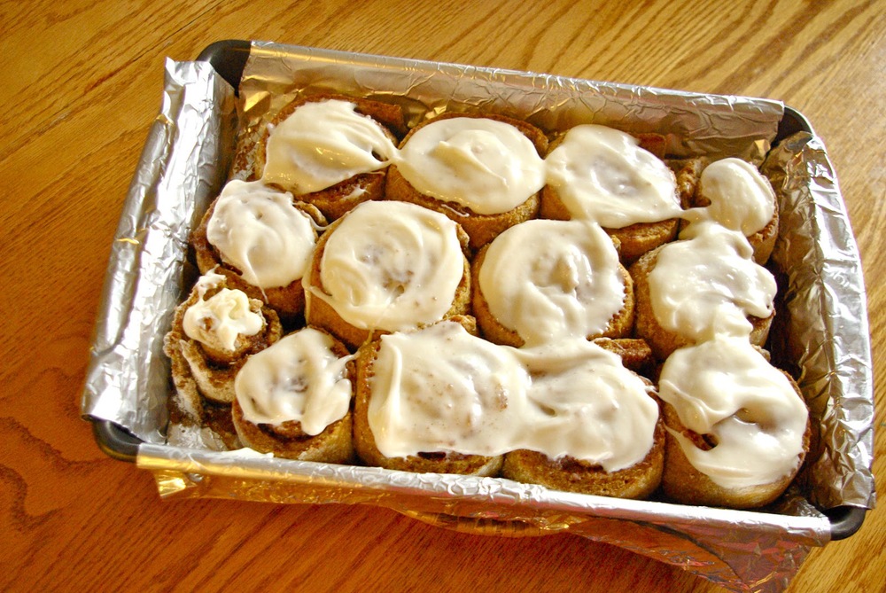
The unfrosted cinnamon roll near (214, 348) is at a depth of 39cm.
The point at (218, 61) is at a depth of 46cm.
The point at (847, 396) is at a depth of 39cm.
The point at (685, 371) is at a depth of 39cm.
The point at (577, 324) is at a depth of 40cm.
